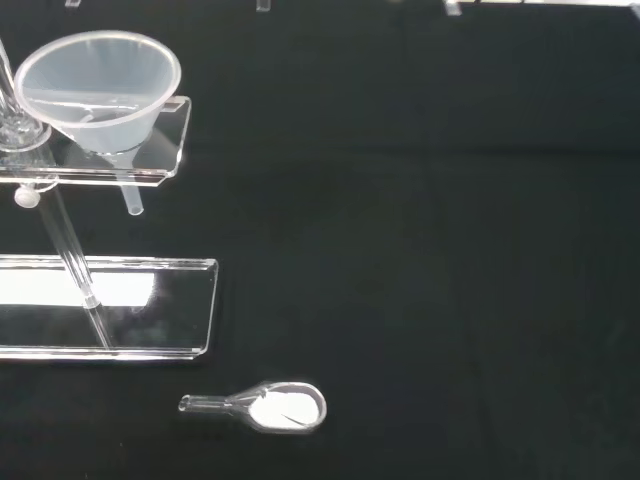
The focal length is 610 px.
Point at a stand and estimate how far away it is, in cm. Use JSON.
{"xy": [110, 305], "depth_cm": 51.1}
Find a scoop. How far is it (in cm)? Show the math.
Position in the image: (262, 406)
Edge pixels: (178, 408), (326, 408)
Apparent span = 326 - 178 = 148 px
Real span ≈ 10.9 cm
Distance from the camera = focal length · real span / apparent span = 610 · 10.9 / 148 = 44.9 cm
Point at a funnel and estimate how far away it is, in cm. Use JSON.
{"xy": [97, 87], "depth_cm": 38.0}
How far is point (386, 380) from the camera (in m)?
0.476
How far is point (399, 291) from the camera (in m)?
0.535
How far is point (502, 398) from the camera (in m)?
0.471
